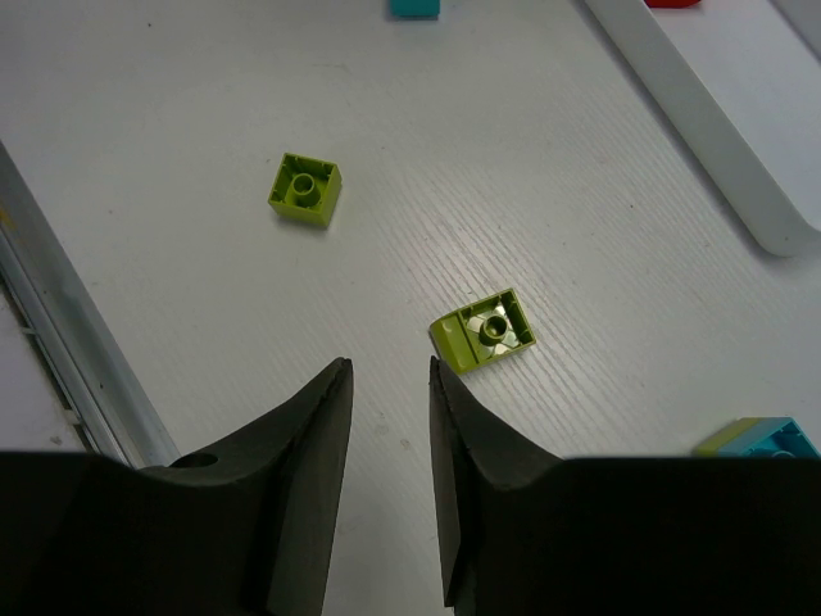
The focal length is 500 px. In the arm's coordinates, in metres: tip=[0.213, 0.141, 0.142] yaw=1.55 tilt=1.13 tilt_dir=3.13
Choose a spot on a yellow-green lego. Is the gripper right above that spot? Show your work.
Yellow-green lego: at (305, 186)
Spot straight below the gripper: (407, 402)
Gap right in the image ≈ -0.060 m
Gap up in the image ≈ 0.123 m
Image right, in the arm's axes = (cos(yaw), sin(yaw)) = (cos(1.55), sin(1.55)) = (0.021, 1.000)
Image up, in the arm's axes = (-sin(yaw), cos(yaw)) = (-1.000, 0.021)
Move = gap right × image right + gap up × image up = -0.060 × (0.021, 1.000) + 0.123 × (-1.000, 0.021) = (-0.124, -0.057) m
New position = tip + move = (0.213, 0.141) + (-0.124, -0.057) = (0.089, 0.084) m
Length of the move = √((-0.124)² + (-0.057)²) = 0.136 m
Lined up (within 0.02 m)? 0.136 ≥ 0.02, so no
